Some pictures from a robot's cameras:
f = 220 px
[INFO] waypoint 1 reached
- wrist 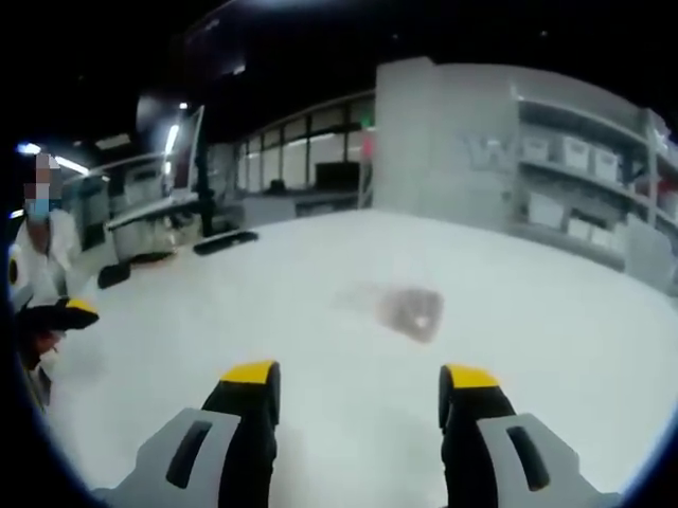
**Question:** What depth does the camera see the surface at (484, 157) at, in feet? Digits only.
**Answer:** 6.7

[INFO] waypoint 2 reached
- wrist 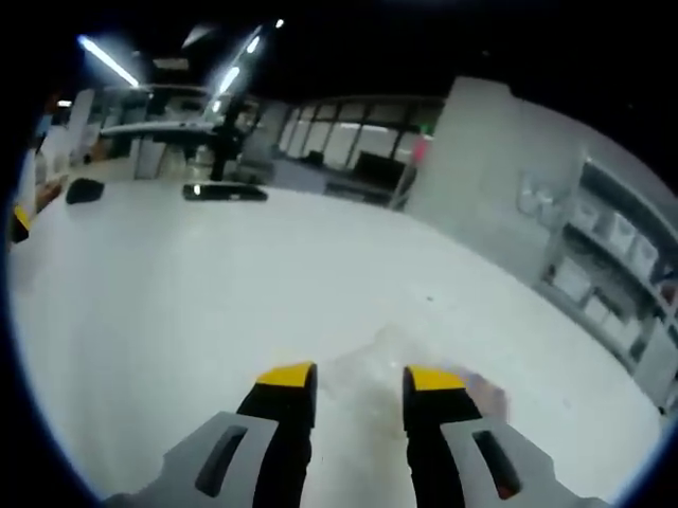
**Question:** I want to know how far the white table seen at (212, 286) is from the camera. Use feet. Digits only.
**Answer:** 0.5

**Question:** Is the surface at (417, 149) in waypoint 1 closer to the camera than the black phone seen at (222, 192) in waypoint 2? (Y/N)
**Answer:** N.

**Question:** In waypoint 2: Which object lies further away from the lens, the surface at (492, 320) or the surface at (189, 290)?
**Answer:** surface at (492, 320)

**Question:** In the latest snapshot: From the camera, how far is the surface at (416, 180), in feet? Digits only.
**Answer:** 8.3

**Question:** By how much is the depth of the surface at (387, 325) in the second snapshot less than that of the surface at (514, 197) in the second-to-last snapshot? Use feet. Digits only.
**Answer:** 5.7

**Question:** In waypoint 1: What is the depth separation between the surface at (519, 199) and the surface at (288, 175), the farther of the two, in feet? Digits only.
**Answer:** 7.7

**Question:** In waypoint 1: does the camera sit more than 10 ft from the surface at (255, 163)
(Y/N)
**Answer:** Y.

